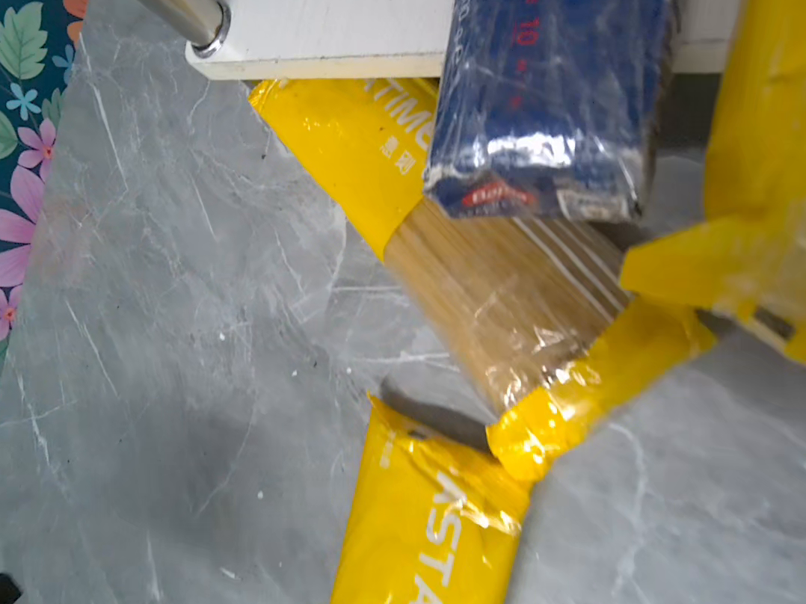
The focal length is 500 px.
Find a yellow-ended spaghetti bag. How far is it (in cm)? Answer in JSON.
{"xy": [431, 534], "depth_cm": 22.3}
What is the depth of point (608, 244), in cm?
20.4
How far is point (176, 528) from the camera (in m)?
0.345
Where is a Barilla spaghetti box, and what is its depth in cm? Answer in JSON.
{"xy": [566, 5], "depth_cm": 13.9}
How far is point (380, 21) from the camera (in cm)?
22.3
